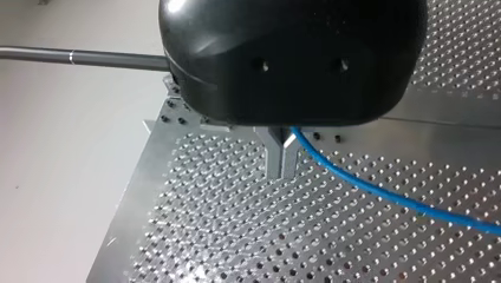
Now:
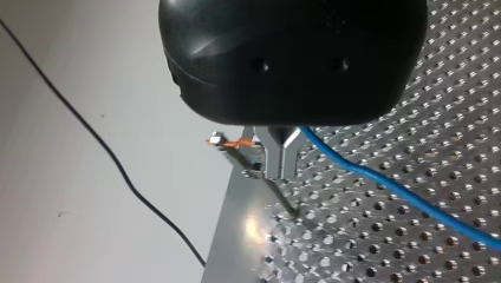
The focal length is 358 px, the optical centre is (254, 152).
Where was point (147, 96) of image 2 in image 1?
[65, 168]
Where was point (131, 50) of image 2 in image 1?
[56, 120]
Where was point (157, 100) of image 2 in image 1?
[75, 174]
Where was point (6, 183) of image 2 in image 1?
out of view
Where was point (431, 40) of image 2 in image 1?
[253, 193]
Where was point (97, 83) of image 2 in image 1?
[16, 151]
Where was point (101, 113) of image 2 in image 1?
[15, 184]
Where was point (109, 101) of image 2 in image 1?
[25, 172]
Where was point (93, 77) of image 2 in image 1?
[13, 145]
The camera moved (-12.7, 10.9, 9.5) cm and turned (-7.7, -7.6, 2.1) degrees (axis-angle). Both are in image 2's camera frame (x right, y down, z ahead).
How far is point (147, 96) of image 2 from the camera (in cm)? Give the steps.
Same point in image 1: (65, 168)
Lens distortion: small
Corrected for the turn = (65, 168) rotated by (7.7, 7.6, -2.1) degrees = (122, 126)
Parallax in y = 126 - 96 = 30 px
Pixels from centre = 126 - 152 = -26 px
Depth = (focal length * move down - pixels from centre * move ahead) / parallax = (358 * 10.9 - (-26) * 9.5) / 30 = (3902.2 - (-247)) / 30 = 4149.2 / 30 = 138.3 cm
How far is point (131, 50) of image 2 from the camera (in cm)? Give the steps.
Same point in image 1: (56, 120)
Lens distortion: small
Corrected for the turn = (56, 120) rotated by (7.7, 7.6, -2.1) degrees = (109, 80)
Parallax in y = 80 - 50 = 30 px
Pixels from centre = 80 - 152 = -72 px
Depth = (focal length * move down - pixels from centre * move ahead) / parallax = (358 * 10.9 - (-72) * 9.5) / 30 = (3902.2 - (-684)) / 30 = 4586.2 / 30 = 152.9 cm
